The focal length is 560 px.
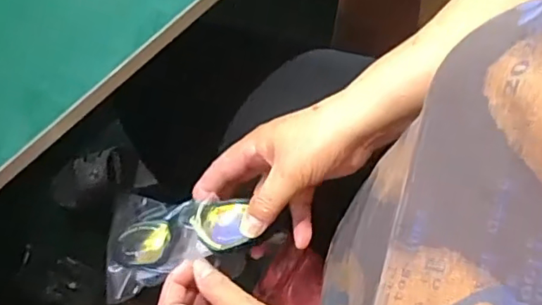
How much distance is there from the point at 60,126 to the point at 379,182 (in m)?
0.221

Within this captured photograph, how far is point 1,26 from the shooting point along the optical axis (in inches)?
15.57

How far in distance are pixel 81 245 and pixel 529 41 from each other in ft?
3.463

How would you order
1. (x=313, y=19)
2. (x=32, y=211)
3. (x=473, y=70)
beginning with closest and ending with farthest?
(x=473, y=70)
(x=313, y=19)
(x=32, y=211)

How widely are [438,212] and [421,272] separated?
1.07 inches

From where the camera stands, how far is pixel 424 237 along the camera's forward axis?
0.809ft

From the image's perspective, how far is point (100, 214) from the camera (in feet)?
3.762

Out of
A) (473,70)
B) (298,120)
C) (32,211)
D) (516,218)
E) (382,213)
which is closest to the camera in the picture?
(516,218)

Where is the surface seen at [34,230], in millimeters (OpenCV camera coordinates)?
(-465, 154, 1097)

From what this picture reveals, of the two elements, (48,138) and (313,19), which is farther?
(313,19)

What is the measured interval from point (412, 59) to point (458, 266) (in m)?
0.219

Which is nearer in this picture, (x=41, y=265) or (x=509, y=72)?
(x=509, y=72)

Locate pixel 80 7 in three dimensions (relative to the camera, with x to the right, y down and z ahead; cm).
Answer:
(-13.7, -10.4, 39.9)

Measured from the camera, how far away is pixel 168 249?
0.462 meters

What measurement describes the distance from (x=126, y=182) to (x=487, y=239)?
999 mm

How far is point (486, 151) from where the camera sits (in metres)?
0.232

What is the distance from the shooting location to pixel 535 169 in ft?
0.687

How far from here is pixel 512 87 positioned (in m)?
0.228

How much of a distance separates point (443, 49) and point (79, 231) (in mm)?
927

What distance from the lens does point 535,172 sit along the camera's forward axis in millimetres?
209

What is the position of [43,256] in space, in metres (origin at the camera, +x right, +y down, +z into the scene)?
(-0.450, 0.205, 1.102)

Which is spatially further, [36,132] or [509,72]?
[36,132]

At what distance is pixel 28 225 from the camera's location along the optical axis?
1.091 meters
